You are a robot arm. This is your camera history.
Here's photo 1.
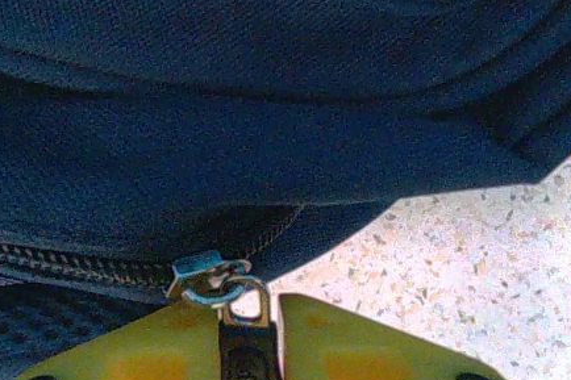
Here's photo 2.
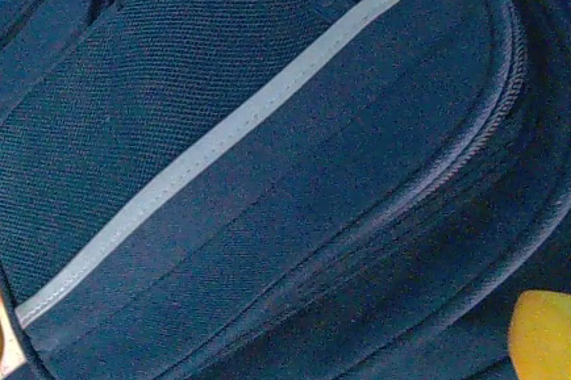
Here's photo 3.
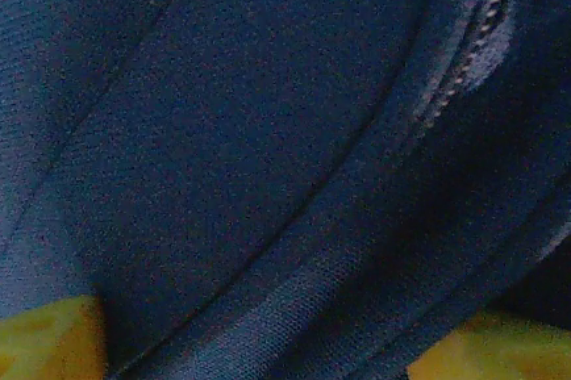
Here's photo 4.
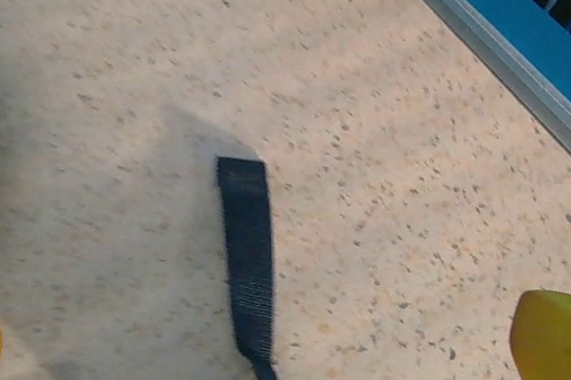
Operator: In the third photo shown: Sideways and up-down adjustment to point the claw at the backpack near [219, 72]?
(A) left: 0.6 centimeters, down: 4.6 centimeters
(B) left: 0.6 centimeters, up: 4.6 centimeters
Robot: (B) left: 0.6 centimeters, up: 4.6 centimeters
